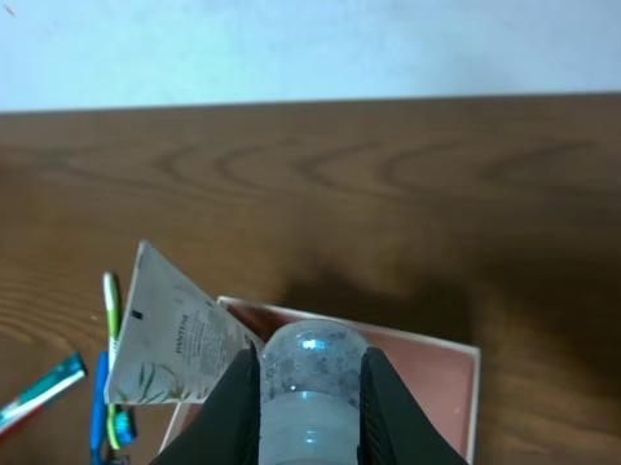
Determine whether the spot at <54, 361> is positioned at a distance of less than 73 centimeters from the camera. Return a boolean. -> true
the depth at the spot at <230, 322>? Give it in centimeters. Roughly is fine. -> About 27 centimeters from the camera.
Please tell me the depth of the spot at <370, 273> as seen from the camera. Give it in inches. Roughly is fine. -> Depth: 16 inches.
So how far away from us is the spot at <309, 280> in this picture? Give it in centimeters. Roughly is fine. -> It's 41 centimeters away.
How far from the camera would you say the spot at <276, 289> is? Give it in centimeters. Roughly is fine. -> Depth: 41 centimeters.
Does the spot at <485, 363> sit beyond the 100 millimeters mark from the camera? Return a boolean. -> true
